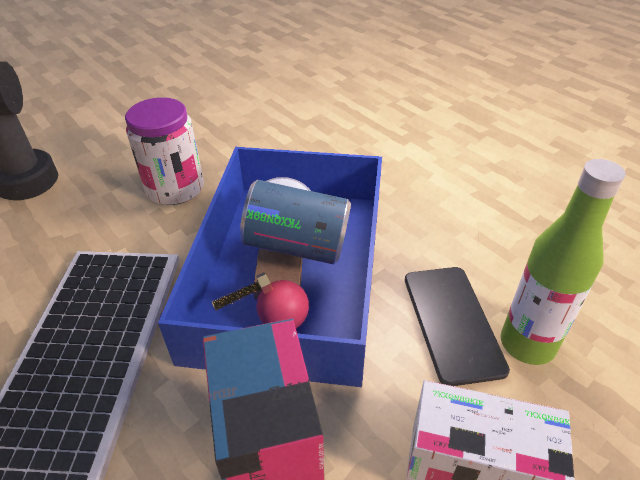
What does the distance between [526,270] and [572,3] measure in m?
1.048

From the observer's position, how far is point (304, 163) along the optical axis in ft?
2.368

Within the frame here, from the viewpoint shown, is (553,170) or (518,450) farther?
(553,170)

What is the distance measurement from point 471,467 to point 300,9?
3.713 ft

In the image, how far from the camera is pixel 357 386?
0.542 m

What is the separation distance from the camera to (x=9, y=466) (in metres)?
0.472

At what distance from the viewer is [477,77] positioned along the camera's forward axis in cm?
101.1

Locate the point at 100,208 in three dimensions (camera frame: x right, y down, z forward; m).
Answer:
(-0.310, -0.045, 0.750)

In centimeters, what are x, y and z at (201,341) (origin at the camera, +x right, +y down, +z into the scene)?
(-11.7, 10.0, 52.3)

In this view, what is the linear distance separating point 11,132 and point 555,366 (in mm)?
737

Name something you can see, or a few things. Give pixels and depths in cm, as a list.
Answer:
- bottle (561, 268): 46.3 cm
- can (294, 221): 55.2 cm

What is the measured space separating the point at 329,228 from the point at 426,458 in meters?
0.239

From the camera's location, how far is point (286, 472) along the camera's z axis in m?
0.350

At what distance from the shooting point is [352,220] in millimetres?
720

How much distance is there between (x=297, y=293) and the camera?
56.3 cm

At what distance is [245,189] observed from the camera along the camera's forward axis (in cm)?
76.9

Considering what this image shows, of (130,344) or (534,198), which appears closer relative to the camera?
(130,344)
